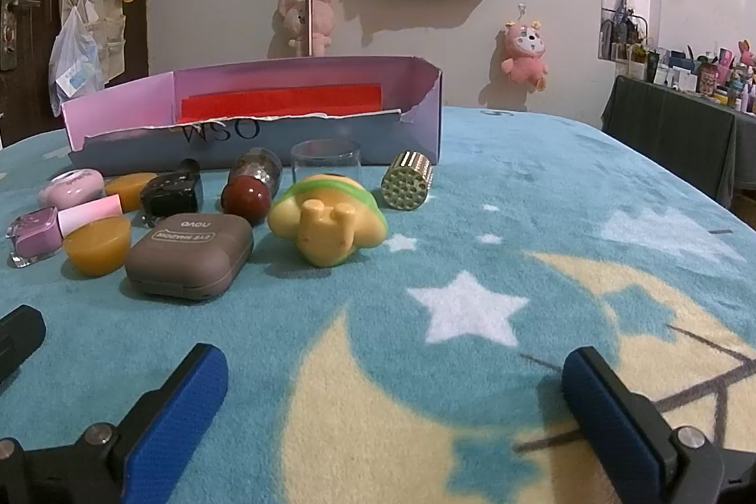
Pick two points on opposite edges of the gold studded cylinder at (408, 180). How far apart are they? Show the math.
Physical size ≈ 2.5 cm
Opposite edges: (384, 175), (430, 186)
Apparent size = √((430 − 384)² + (186 − 175)²) = 47 px
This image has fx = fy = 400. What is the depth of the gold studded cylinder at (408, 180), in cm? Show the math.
Distance = focal length × physical size / apparent size = 400 × 2.5 / 47 = 21.3 cm
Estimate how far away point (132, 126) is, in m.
0.35
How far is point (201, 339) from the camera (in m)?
0.12
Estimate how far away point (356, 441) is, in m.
0.09
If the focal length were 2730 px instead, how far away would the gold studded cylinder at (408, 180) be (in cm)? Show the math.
Distance = focal length × physical size / apparent size = 2730 × 2.5 / 47 = 145.2 cm
